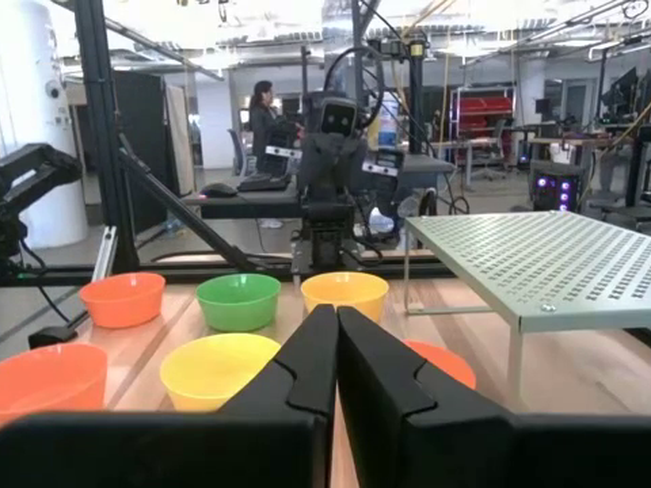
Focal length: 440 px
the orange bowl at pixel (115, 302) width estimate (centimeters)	10
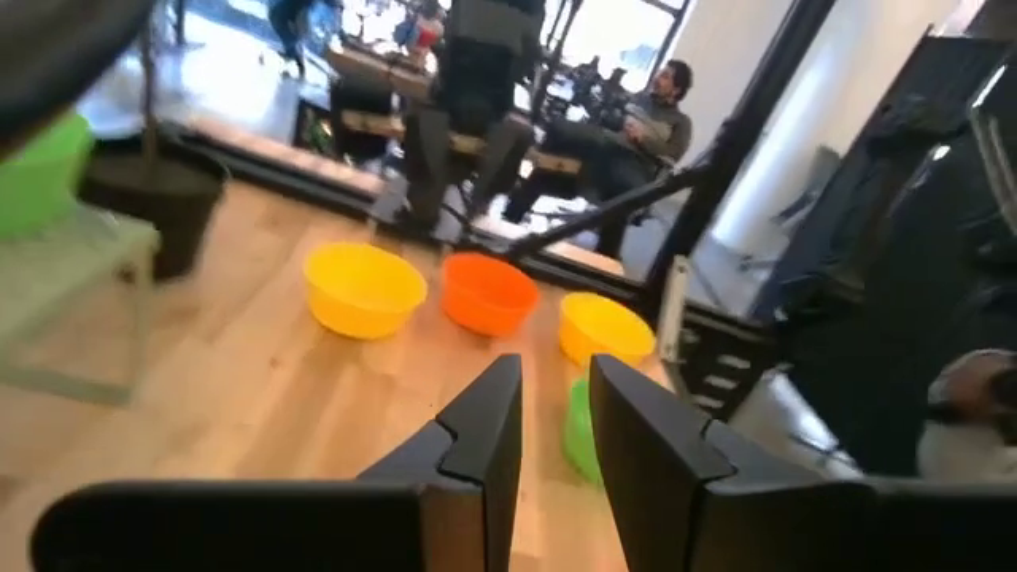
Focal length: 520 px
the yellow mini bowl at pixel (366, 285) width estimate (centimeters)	11
